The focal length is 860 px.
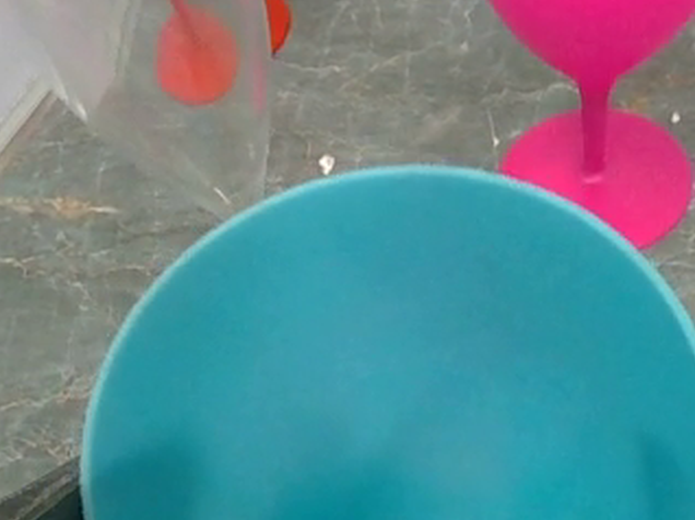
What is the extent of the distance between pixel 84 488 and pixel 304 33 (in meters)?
0.33

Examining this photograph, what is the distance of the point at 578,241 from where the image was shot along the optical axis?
124 mm

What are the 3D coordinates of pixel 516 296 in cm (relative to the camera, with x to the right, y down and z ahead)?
(2.8, 0.6, 13.8)

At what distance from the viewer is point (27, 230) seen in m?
0.38

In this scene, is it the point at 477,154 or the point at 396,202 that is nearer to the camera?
the point at 396,202

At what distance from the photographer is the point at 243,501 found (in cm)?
14.6

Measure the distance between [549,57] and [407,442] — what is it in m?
0.14

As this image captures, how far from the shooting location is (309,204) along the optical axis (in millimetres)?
134

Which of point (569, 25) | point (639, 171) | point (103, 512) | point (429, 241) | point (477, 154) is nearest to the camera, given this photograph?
point (103, 512)

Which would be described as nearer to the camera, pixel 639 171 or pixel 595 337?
pixel 595 337

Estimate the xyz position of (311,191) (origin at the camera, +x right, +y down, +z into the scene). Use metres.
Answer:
(-0.005, -0.010, 0.133)

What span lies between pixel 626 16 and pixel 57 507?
0.19m

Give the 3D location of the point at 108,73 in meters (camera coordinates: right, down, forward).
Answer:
(-0.048, -0.037, 0.180)

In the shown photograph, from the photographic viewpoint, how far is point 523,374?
0.486ft

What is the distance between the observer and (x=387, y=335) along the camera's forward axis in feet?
0.49

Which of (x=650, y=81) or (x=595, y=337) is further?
(x=650, y=81)

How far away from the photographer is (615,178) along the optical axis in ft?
1.06

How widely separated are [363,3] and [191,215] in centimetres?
13.9

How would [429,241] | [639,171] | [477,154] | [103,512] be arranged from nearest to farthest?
[103,512], [429,241], [639,171], [477,154]

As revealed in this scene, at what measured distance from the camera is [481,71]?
0.38 metres

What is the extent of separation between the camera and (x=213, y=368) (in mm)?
140

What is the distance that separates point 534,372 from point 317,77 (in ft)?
0.90

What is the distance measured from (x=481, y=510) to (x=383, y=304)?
0.181 feet
